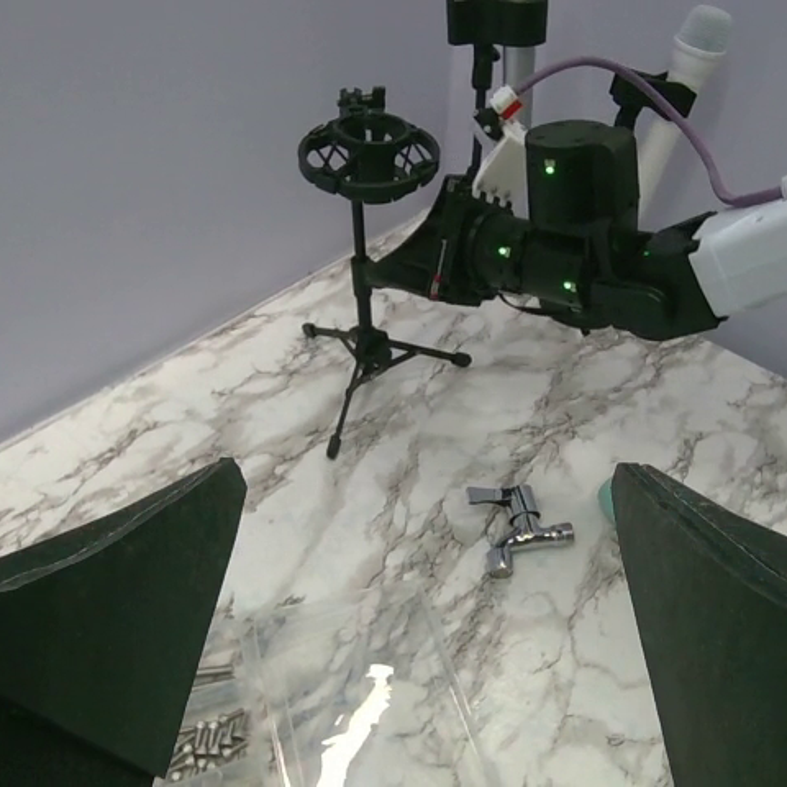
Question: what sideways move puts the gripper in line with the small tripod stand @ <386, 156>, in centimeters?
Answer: Left: 4.1 centimeters.

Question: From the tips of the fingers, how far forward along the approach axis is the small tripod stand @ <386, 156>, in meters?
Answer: Around 0.316 meters.

